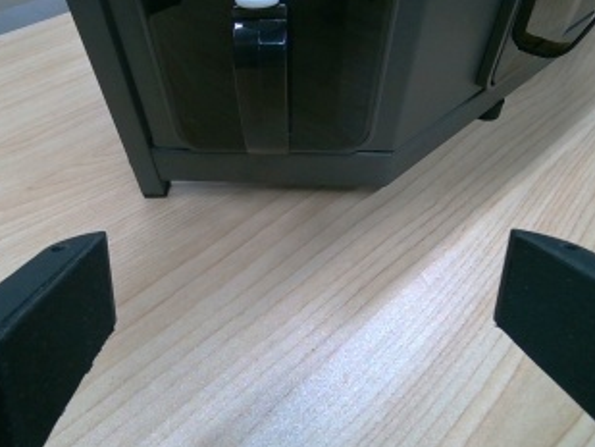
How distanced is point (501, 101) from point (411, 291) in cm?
14.2

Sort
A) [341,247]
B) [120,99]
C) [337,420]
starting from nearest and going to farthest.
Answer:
[337,420] < [120,99] < [341,247]

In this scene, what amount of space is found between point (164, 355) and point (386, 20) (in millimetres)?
142

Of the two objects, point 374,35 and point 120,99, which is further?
point 120,99

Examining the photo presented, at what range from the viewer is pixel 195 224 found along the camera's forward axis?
201 millimetres

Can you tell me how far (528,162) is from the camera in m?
0.231

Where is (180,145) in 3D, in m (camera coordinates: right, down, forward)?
(-0.053, -0.035, 0.185)

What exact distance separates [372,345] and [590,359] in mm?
86

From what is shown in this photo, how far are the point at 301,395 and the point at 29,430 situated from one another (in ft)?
0.319

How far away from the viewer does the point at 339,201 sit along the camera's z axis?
212 millimetres

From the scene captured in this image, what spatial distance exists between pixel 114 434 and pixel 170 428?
1.9 centimetres

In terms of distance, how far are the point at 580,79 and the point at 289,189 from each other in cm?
21.7

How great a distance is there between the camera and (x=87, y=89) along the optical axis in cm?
29.8

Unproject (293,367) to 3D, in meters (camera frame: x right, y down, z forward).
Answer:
(-0.002, 0.052, 0.152)

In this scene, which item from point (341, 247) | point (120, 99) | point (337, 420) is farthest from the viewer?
point (341, 247)

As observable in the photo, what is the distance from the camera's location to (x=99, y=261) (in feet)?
0.278

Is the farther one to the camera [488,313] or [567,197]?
[567,197]

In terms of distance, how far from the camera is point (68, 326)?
2.83 inches

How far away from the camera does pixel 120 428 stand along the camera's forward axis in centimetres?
13.5

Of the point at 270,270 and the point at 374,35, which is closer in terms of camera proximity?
the point at 374,35

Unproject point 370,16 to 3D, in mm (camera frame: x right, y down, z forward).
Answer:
(24, -68, 140)

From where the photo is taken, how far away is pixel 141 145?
0.184 metres

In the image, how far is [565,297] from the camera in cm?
8.2
